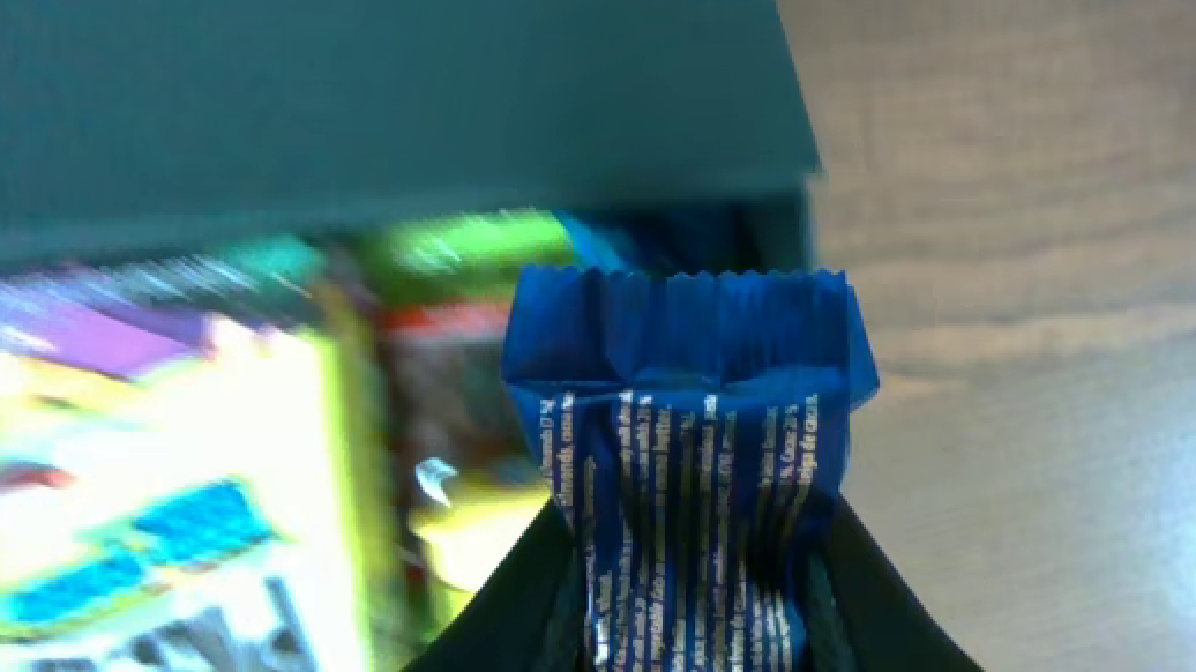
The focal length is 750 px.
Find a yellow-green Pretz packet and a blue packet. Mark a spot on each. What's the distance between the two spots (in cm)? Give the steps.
Yellow-green Pretz packet: pixel (172, 534), depth ≈ 15.5 cm
Blue packet: pixel (691, 379), depth ≈ 7.2 cm
Difference in the image plane ≈ 11.7 cm
Depth difference = 15.5 - 7.2 = 8.3 cm
Straight-line distance = √(difference in the image plane² + depth difference²) = √(11.7² + 8.3²) = 14.3 cm
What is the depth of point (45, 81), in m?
0.160
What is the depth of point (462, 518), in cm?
17.6
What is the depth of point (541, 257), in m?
0.227
